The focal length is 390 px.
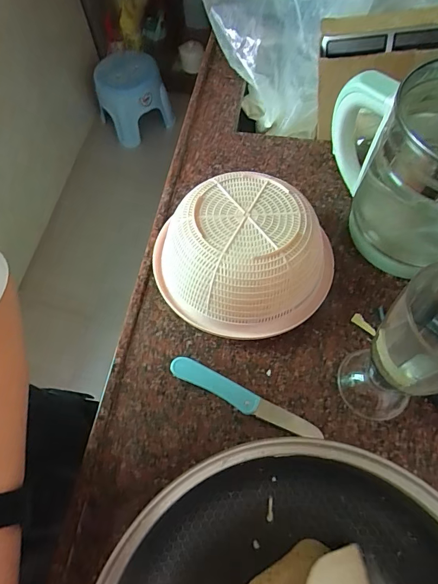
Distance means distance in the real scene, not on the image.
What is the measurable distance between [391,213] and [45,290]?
1.143 meters

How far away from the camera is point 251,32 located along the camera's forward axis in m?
0.573

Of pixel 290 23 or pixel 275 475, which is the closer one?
pixel 275 475

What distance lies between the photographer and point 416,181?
356 mm

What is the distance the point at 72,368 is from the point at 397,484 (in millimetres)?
1232

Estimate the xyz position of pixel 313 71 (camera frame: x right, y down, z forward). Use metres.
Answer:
(0.135, -0.316, 0.559)

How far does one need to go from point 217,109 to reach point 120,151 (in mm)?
1171

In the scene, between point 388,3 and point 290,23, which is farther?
point 290,23

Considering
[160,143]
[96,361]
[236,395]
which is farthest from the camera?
[160,143]

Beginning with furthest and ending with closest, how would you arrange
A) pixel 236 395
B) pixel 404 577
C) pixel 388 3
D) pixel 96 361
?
pixel 96 361 > pixel 388 3 > pixel 236 395 > pixel 404 577

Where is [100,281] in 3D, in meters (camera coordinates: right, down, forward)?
(-0.398, -0.035, 1.305)

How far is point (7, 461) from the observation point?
26.4 centimetres

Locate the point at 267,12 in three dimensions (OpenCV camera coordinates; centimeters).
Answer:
(6.8, -39.5, 55.0)

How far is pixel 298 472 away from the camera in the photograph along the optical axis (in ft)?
1.062

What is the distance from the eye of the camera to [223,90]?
621 mm

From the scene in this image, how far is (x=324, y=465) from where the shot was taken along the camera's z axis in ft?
1.039

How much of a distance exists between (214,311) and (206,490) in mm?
168

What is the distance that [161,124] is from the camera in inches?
63.57

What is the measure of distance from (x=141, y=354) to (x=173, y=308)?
2.46 inches

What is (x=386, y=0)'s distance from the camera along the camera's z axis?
1.596 feet

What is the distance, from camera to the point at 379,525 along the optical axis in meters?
0.310

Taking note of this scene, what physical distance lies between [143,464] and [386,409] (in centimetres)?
25.0

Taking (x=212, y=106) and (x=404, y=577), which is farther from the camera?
(x=212, y=106)
